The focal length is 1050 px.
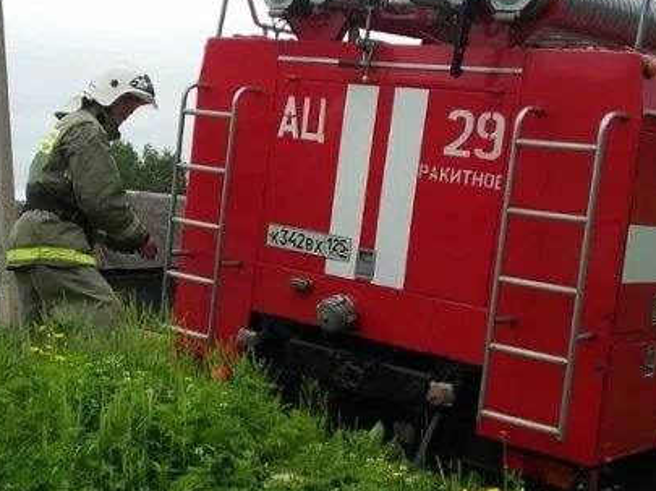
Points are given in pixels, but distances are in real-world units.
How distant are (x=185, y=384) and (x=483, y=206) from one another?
1557 mm

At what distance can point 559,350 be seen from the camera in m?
4.49

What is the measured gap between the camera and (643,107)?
4.34 metres

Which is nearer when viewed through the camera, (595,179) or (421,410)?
(595,179)

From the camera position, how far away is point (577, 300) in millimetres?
4267

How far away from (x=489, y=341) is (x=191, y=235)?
196 centimetres

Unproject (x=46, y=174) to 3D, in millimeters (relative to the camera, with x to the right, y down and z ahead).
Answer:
(-1569, -398, 5734)

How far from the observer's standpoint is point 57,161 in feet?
18.8

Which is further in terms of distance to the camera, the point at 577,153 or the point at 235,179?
the point at 235,179

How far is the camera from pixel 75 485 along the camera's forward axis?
12.0 ft

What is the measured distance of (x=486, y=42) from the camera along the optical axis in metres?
4.93

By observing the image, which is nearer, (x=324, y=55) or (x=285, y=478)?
(x=285, y=478)

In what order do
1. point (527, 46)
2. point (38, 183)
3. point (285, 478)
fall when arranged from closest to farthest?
point (285, 478) → point (527, 46) → point (38, 183)

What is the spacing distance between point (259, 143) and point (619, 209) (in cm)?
200

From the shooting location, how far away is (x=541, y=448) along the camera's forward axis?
4.51 meters

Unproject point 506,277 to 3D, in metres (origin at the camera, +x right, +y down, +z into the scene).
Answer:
(0.75, 0.14, 4.55)

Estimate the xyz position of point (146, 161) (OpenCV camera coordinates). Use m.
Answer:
(-13.65, -6.35, 78.11)

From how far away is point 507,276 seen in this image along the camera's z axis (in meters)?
4.61

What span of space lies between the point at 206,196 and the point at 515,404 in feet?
7.00

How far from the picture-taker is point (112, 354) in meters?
4.92

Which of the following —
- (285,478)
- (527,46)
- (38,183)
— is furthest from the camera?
(38,183)

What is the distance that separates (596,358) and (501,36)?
1.52m

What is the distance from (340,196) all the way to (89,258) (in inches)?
62.4
